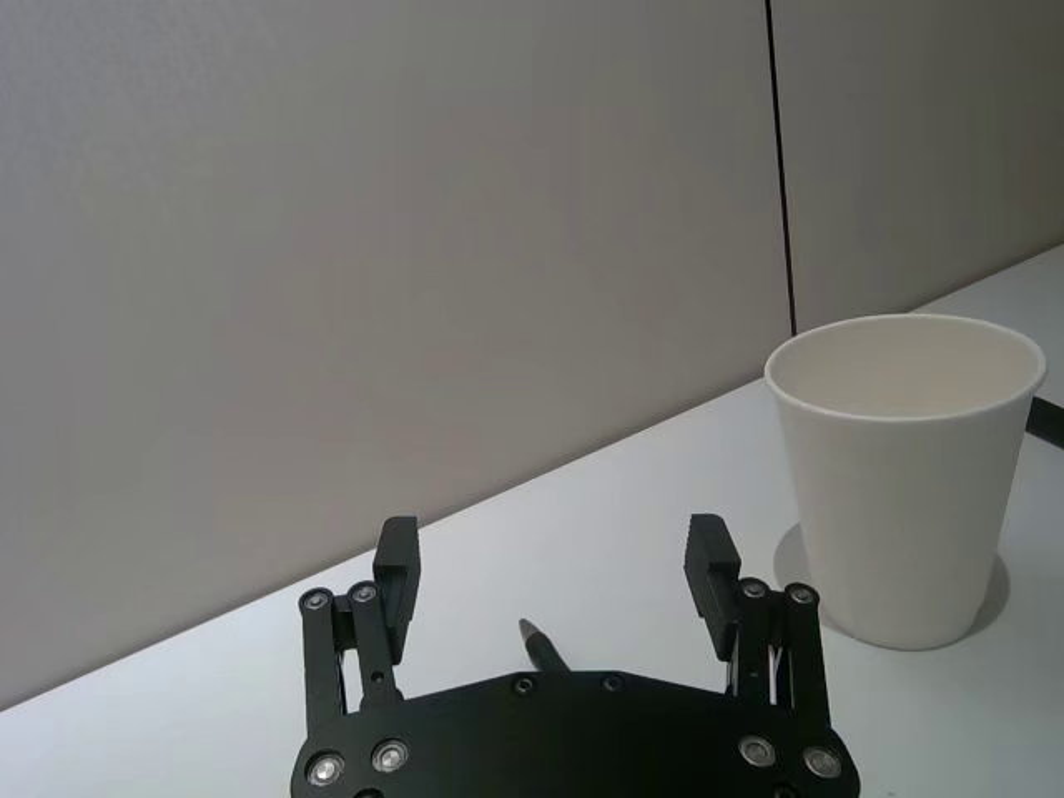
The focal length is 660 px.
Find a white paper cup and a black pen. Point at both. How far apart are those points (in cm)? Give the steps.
White paper cup: pixel (888, 524), depth ~ 22.3 cm
Black pen: pixel (541, 649), depth ~ 29.7 cm
Offset in the image plane ~ 13.8 cm
Depth offset = 29.7 - 22.3 = 7.4 cm
Distance = sqrt(offset in the image plane**2 + depth offset**2) = sqrt(13.8**2 + 7.4**2) = 15.7 cm
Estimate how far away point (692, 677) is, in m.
0.274
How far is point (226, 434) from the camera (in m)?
0.360
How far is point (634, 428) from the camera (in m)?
0.470
